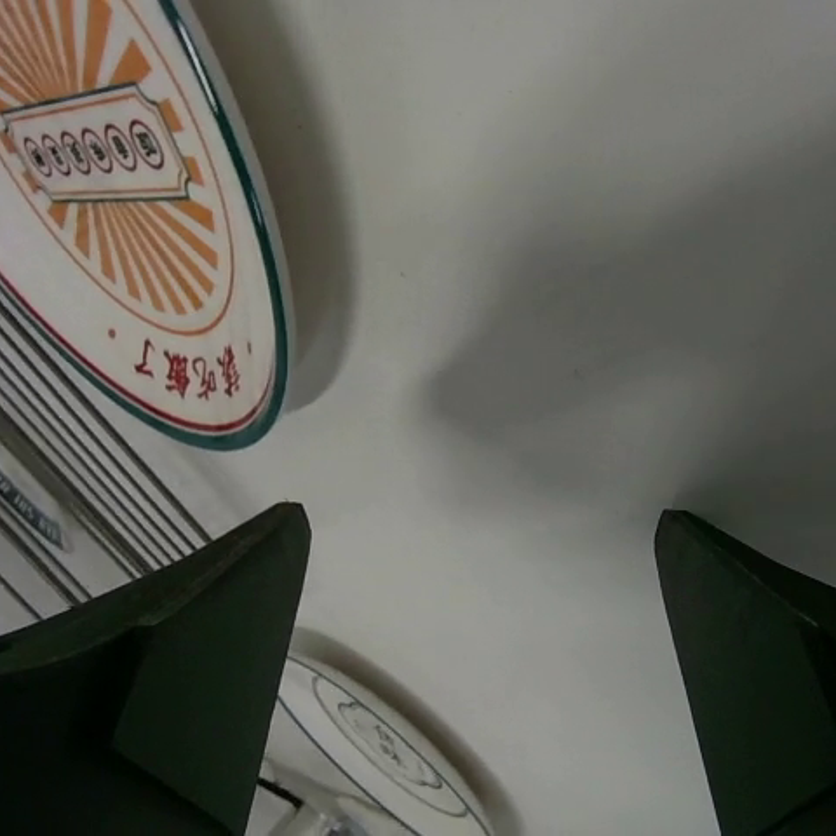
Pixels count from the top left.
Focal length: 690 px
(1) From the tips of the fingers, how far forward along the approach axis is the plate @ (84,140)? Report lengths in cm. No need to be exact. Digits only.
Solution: 11
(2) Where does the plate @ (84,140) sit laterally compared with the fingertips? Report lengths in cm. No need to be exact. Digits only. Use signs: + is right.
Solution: -11
